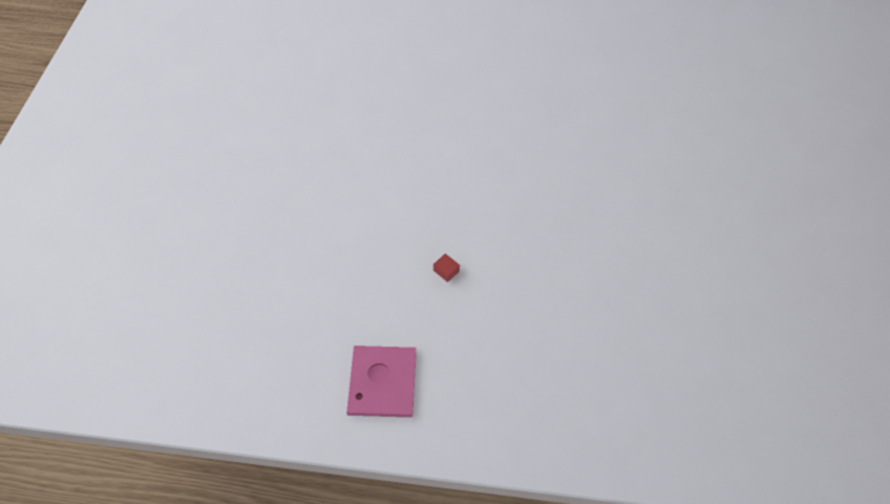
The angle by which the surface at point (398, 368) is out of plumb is 90°.
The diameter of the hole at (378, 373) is 1 in.
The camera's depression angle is 57°.
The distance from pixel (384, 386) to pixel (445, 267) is 7 in.
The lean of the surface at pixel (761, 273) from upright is 90°.
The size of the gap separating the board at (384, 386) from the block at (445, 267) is 4 in.
